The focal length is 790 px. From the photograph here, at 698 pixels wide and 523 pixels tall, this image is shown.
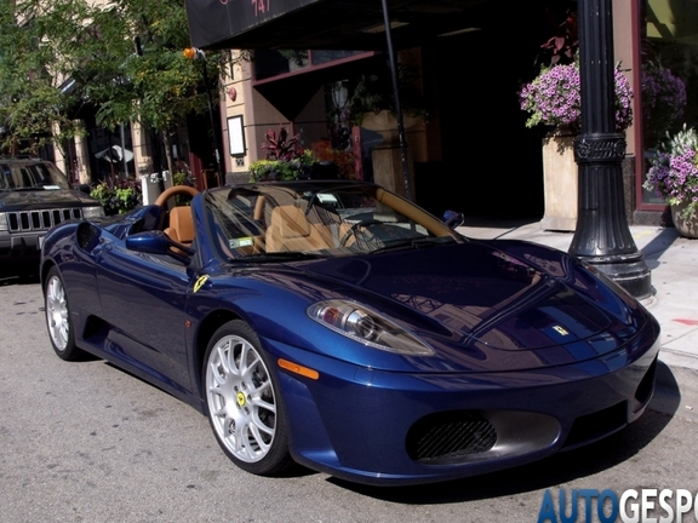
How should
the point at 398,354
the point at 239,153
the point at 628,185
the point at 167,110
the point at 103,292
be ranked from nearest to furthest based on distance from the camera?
1. the point at 398,354
2. the point at 103,292
3. the point at 628,185
4. the point at 167,110
5. the point at 239,153

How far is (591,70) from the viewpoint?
19.4 feet

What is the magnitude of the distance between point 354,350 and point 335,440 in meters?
0.36

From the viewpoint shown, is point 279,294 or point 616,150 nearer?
point 279,294

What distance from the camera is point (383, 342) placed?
124 inches

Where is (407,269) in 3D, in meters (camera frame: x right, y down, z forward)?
(0.29, 0.04, 3.87)

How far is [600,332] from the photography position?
3.43m

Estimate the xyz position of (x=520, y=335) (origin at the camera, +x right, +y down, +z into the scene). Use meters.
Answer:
(0.71, 0.31, 3.26)

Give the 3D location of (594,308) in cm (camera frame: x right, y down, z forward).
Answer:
(114, 22, 364)

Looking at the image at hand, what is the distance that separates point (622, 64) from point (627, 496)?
7.46 meters

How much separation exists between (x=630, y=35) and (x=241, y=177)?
362 inches

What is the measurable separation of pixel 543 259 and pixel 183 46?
33.6ft

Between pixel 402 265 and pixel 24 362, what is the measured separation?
3665 millimetres

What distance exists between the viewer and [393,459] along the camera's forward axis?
3007 millimetres

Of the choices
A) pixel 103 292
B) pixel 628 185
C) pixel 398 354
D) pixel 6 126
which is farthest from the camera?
pixel 6 126

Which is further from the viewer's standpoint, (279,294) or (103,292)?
(103,292)

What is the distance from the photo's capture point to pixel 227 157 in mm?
17803

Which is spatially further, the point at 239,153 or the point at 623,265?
the point at 239,153

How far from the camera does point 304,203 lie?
15.3ft

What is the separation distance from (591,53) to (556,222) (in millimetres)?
4301

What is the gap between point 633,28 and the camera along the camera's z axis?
31.2ft

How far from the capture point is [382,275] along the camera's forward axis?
377cm

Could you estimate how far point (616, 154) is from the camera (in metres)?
5.96
